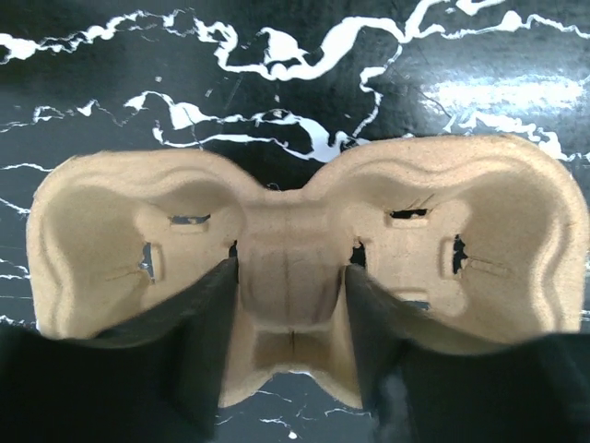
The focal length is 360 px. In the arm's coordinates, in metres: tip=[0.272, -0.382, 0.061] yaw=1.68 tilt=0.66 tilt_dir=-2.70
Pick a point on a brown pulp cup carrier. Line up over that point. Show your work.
Brown pulp cup carrier: at (492, 189)
Where the gripper would land: (291, 271)
Error right in the picture: about 0.076 m
Error up in the picture: about 0.036 m
Picture right, in the arm's axes = (cos(yaw), sin(yaw)) = (cos(1.68), sin(1.68)) = (-0.109, 0.994)
Picture up, in the arm's axes = (-sin(yaw), cos(yaw)) = (-0.994, -0.109)
Move = error right * picture right + error up * picture up = 0.076 * (-0.109, 0.994) + 0.036 * (-0.994, -0.109) = (-0.044, 0.072) m
Target = tip + move = (0.272, -0.382) + (-0.044, 0.072) = (0.228, -0.310) m
Distance to move = sqrt((-0.044)^2 + 0.072^2) = 0.084 m
Lined up to begin with (within 0.02 m)? 0.084 >= 0.02, so no
